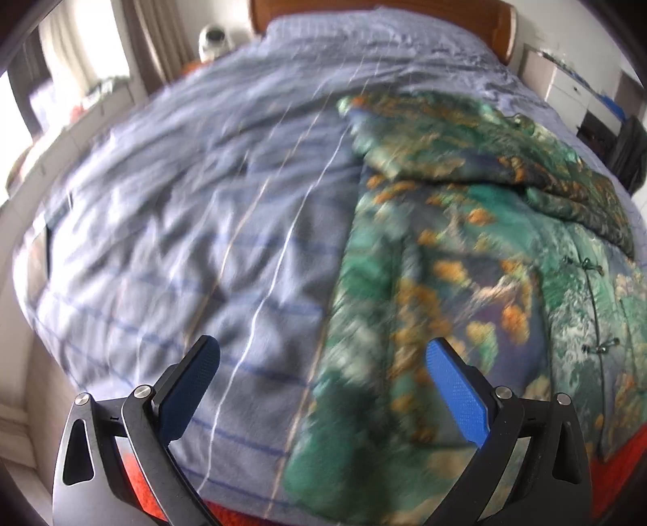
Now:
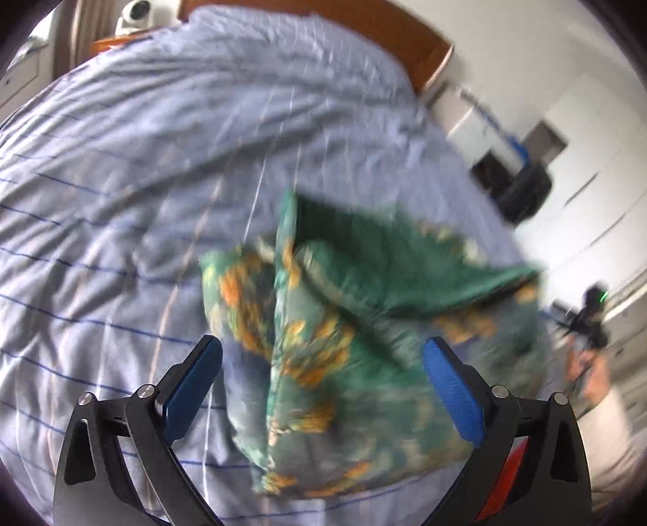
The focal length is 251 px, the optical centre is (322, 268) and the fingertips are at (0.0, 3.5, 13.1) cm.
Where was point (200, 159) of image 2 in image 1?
[300, 103]
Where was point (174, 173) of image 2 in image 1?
[278, 113]
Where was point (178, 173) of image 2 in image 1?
[282, 112]
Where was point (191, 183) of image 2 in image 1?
[293, 117]
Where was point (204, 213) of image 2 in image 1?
[305, 130]
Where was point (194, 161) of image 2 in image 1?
[295, 105]
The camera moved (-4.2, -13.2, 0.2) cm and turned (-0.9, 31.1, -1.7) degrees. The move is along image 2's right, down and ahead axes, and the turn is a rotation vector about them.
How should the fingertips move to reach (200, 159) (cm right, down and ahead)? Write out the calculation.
In image 1: (300, 103)
Lens distortion: too large to triangulate
Estimated depth: about 26.0 cm
Right of the camera: about -14.9 cm
Down from the camera: about -13.4 cm
Offset = (right, down, depth) - fingertips = (-14.9, -13.4, 26.0) - (0.0, 3.5, 13.1) = (-14.9, -16.9, 12.9) cm
Between the fingers? no
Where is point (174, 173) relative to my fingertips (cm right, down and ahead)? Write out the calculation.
In image 1: (278, 113)
Lens distortion: too large to triangulate
Estimated depth: about 23.3 cm
Right of the camera: about -16.8 cm
Down from the camera: about -10.7 cm
Offset = (right, down, depth) - fingertips = (-16.8, -10.7, 23.3) - (0.0, 3.5, 13.1) = (-16.8, -14.2, 10.2) cm
Between the fingers? no
